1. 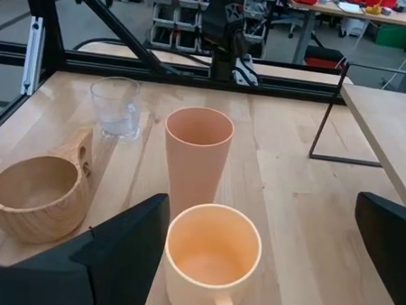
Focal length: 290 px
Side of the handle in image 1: left.
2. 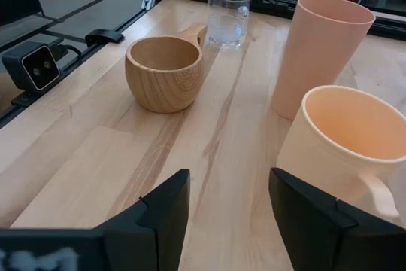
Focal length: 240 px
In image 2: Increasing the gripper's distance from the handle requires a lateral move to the left.
